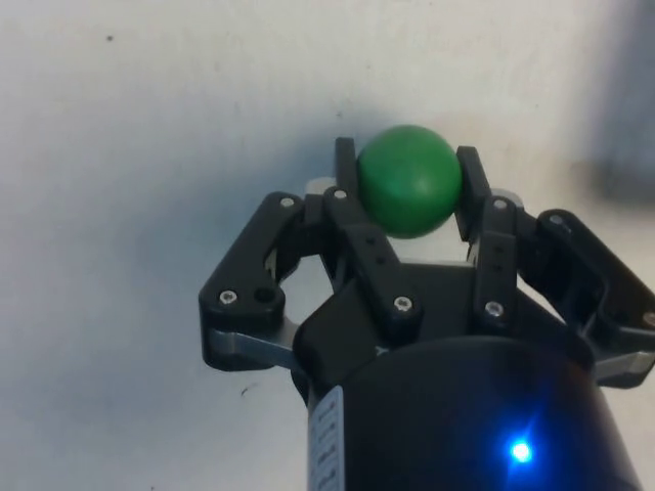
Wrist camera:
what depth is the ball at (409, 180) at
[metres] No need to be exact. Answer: The depth is 0.20 metres.
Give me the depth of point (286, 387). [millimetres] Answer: Maybe 381 millimetres.
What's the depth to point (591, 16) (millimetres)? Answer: Close to 250 millimetres.
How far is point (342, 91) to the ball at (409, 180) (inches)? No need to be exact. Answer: Somewhere around 3 inches.
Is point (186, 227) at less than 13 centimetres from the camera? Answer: No.
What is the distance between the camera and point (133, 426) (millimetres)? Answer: The depth is 397 millimetres.
